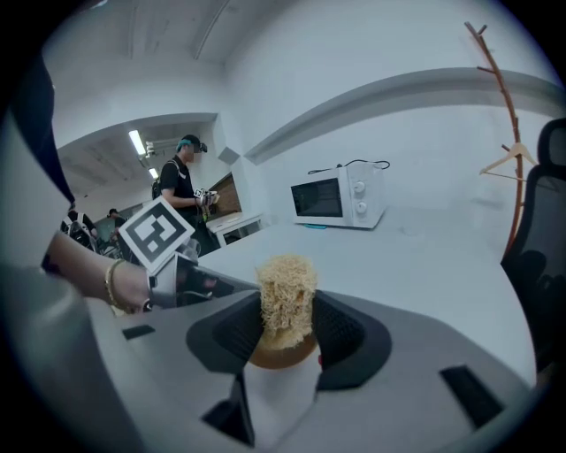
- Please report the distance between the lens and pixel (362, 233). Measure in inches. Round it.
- 18 in.
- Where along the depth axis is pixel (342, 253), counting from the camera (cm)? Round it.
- 38 cm.
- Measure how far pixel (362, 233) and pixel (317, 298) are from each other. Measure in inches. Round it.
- 18 in.
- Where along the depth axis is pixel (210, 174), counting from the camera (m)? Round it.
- 2.79 m.
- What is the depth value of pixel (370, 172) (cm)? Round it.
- 40 cm.
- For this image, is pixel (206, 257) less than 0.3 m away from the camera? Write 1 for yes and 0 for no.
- 0
